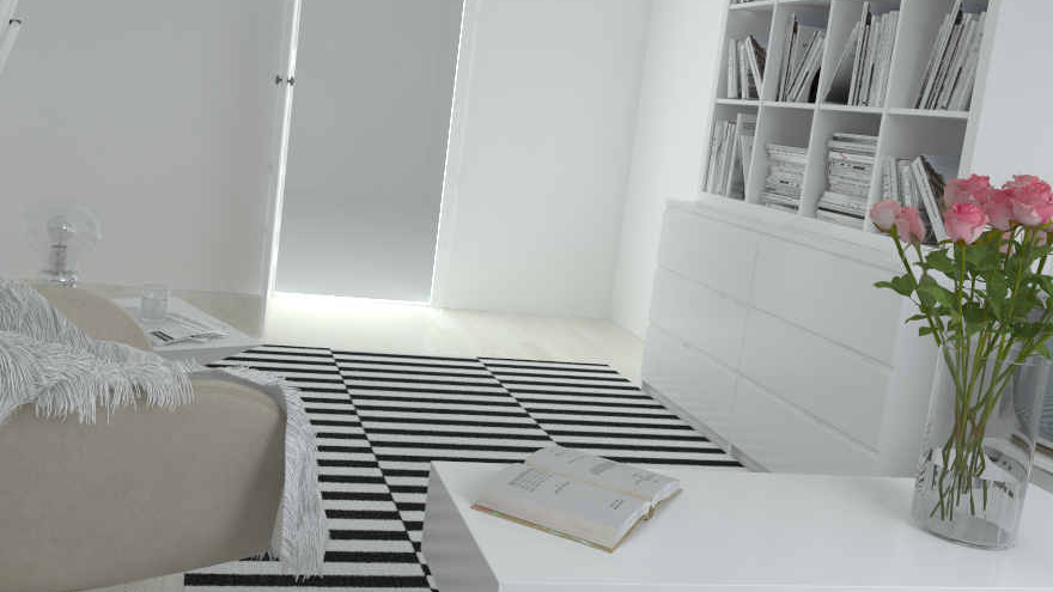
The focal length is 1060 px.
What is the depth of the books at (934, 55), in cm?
312.3
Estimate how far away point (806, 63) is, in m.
3.889
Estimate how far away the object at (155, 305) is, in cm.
250.3
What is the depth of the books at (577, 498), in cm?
171.7
